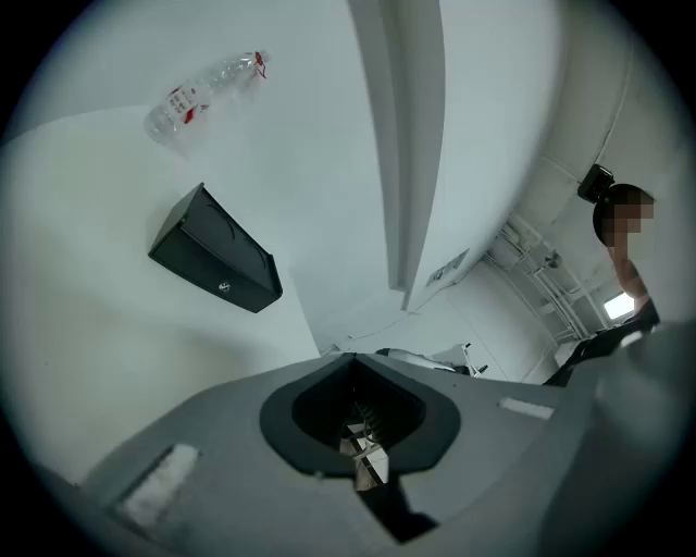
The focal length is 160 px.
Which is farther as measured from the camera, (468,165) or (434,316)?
(434,316)

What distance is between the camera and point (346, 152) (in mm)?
470

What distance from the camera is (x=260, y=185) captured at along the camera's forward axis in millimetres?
436

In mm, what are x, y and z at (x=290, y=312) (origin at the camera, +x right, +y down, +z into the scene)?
(-202, 126, 535)

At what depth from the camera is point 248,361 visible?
0.237 meters

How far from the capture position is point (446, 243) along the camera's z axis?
3.291ft

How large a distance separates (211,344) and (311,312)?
104.8 cm

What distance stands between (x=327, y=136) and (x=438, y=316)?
2.244 meters

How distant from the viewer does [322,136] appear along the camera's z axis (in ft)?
1.317

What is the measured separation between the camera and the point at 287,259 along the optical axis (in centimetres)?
72.5

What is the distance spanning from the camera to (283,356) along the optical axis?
349 millimetres

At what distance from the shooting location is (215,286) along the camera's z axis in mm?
231

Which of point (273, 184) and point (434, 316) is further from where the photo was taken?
point (434, 316)

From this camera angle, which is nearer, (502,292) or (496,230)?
(496,230)

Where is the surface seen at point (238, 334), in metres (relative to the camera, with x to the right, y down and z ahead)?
(-0.200, 0.105, 0.253)

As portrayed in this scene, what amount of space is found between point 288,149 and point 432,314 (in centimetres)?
225.0

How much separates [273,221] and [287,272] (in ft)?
0.847

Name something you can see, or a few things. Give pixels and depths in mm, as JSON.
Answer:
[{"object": "box", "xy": [215, 262], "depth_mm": 203}]
